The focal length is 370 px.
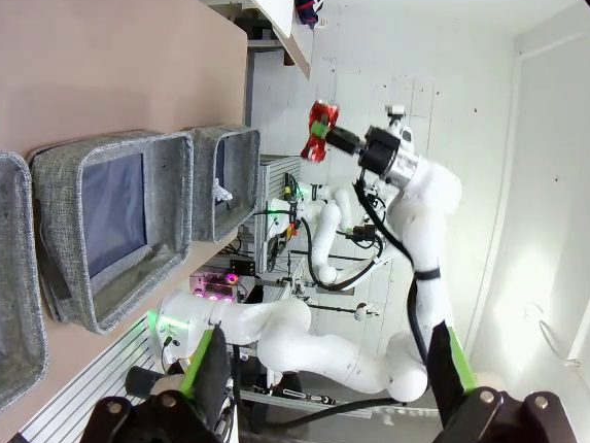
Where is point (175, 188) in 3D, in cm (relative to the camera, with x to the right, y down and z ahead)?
(-20.4, -5.8, 61.5)

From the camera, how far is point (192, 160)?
59.7 cm

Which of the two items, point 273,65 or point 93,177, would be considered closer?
point 93,177

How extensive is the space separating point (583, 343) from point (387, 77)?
8.970ft

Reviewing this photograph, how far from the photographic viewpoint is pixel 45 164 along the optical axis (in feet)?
1.094

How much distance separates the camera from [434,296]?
2.301ft

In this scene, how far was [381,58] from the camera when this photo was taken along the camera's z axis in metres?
3.215

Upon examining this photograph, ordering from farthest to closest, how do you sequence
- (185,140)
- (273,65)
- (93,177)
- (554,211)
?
(273,65), (554,211), (185,140), (93,177)

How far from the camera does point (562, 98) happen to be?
6.565 ft

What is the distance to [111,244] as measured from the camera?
0.517 metres

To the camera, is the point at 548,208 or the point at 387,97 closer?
the point at 548,208

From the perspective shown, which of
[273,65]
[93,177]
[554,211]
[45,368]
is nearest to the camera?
[45,368]

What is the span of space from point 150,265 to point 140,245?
4.4cm

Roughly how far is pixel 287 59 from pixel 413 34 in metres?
1.200

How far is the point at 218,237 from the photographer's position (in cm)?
77.6

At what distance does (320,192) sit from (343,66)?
1.366 metres

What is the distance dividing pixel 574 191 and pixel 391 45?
2.104m

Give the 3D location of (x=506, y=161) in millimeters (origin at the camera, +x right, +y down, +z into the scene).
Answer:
(1980, -587, 3105)

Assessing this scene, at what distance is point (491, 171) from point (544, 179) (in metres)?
0.835

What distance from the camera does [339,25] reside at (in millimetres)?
3230

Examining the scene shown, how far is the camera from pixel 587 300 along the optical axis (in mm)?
1640

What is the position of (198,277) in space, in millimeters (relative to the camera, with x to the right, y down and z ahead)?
(-752, 430, 2810)

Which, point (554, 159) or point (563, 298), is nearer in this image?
point (563, 298)
